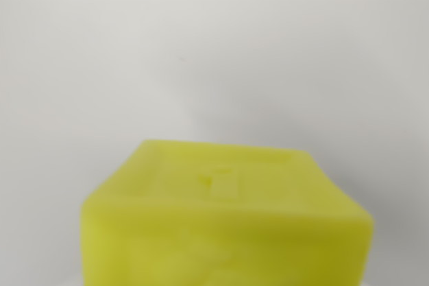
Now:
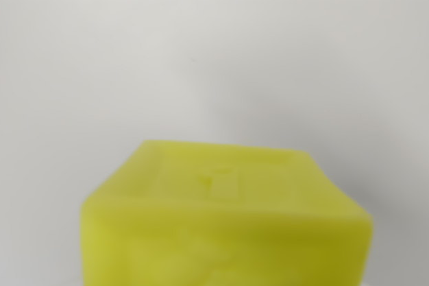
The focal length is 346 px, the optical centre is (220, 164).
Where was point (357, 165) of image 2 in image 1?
[399, 196]
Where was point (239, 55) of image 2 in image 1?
[246, 52]
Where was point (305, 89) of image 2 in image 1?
[334, 98]
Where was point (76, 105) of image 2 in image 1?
[28, 119]
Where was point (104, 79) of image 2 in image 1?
[65, 85]
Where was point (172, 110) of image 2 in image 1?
[156, 125]
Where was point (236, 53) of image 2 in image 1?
[241, 50]
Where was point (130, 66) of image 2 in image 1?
[99, 67]
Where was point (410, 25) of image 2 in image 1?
out of view
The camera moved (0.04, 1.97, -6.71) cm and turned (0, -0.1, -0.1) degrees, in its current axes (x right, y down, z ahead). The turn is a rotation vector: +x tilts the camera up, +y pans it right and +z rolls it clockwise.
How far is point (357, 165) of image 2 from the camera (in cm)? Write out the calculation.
In image 1: (399, 196)
Lens distortion: small
Corrected for the turn = (399, 196) rotated by (0, 0.1, 0.1) degrees = (400, 196)
Shift in x = 400 − 357 = 43 px
Pixels from centre = 400 − 220 = 180 px
Depth = (focal length × move right − pixels from centre × move ahead) / shift = (346 × 0.04 − 180 × (-6.71)) / 43 = (13.84 − (-1207.8)) / 43 = 1221.64 / 43 = 28.4 cm
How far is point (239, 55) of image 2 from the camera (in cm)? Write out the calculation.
In image 1: (246, 52)
Lens distortion: small
Corrected for the turn = (246, 52) rotated by (0, 0.1, 0.1) degrees = (247, 52)
Shift in x = 247 − 239 = 8 px, too small to triangulate
Estimated depth ≈ 26.2 cm
